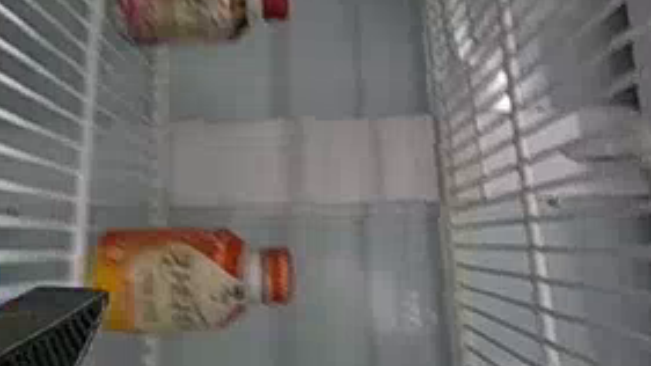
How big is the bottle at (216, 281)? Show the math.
Actual size ≈ 12.6 cm
Edge pixels: (91, 281), (293, 281)
Size in the image = 293 - 91 = 202 px
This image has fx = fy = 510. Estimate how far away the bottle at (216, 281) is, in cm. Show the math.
Depth = focal length · actual size / size in the image = 510 · 12.6 / 202 = 31.8 cm
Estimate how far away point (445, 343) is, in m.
0.472
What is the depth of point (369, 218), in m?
0.497
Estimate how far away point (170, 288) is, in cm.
30.9
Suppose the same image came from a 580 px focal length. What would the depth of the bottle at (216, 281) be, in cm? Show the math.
Depth = focal length · actual size / size in the image = 580 · 12.6 / 202 = 36.2 cm
